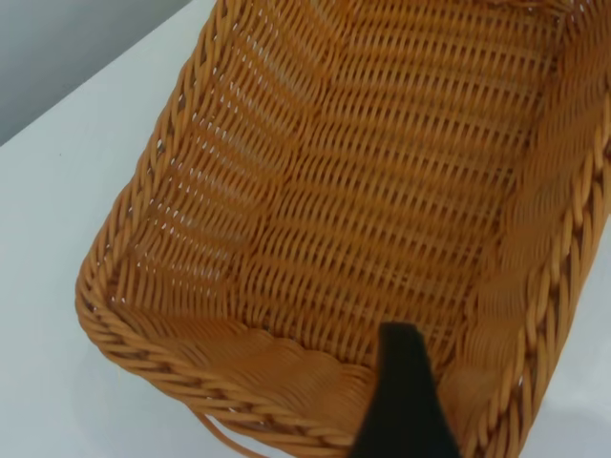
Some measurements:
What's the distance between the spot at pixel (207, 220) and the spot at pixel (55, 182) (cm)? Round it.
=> 16
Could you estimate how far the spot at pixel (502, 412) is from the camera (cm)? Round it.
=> 21
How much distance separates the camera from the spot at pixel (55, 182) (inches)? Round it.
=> 16
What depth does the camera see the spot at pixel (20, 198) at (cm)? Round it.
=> 42
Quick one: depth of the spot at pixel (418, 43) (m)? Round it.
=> 0.35
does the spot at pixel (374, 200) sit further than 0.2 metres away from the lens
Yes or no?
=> yes
